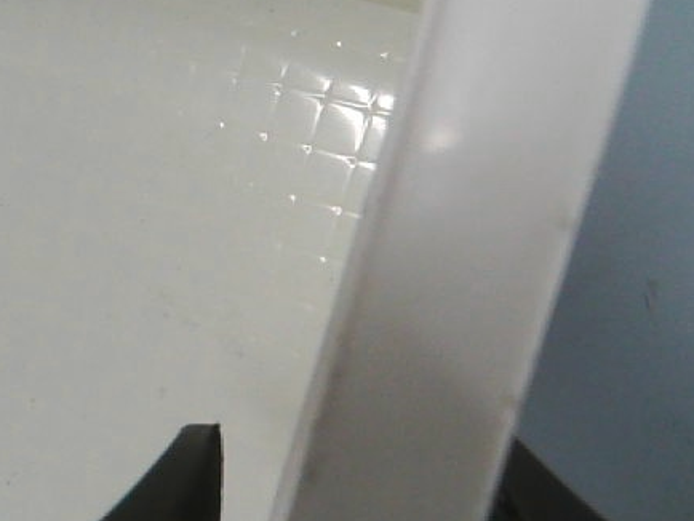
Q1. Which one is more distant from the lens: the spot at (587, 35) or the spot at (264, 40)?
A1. The spot at (264, 40)

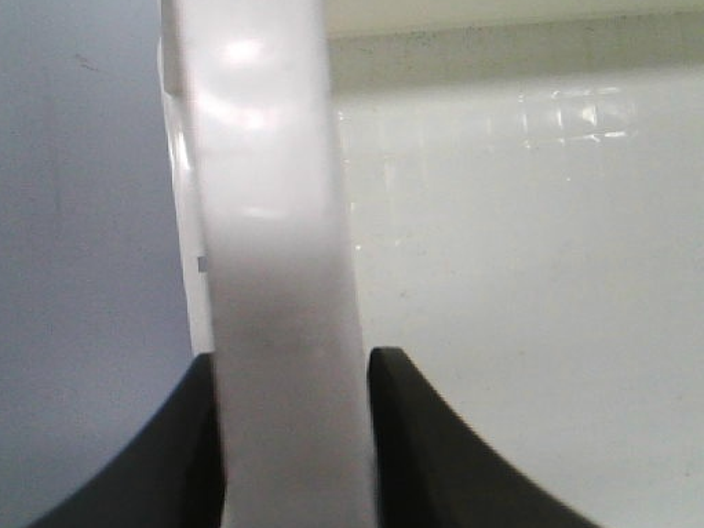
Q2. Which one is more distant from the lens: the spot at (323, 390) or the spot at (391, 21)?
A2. The spot at (391, 21)

